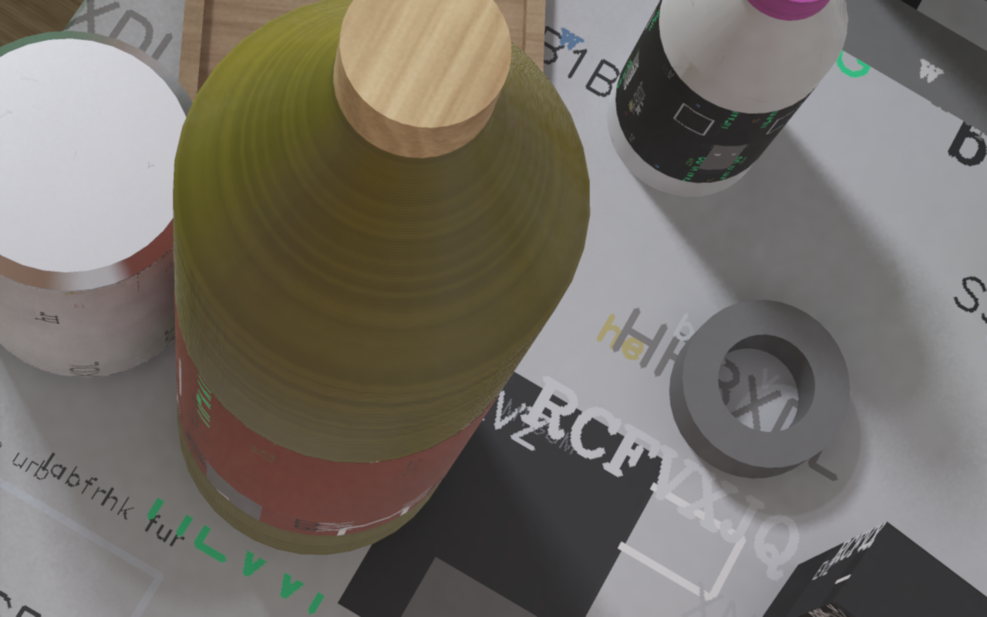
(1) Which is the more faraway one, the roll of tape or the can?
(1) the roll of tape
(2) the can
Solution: 1
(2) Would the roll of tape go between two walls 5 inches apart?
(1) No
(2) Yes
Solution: 2
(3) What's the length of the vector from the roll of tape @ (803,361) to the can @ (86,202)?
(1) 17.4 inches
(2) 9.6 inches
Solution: 2
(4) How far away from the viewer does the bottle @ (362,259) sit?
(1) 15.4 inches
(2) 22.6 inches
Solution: 1
